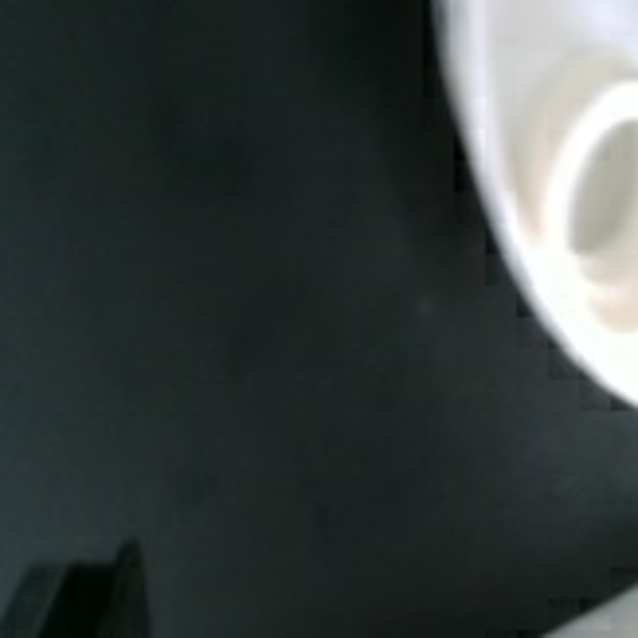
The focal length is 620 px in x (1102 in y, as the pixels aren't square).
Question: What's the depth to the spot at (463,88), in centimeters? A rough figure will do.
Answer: 14 cm or so.

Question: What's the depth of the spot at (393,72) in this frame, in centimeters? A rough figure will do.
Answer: It's roughly 14 cm from the lens.

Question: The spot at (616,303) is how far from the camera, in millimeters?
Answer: Estimated at 123 mm.

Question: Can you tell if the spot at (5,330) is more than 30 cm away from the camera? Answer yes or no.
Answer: No.

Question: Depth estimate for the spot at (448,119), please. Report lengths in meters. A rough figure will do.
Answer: About 0.15 m.

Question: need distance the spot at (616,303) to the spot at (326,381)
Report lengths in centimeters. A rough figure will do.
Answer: 7 cm or so.

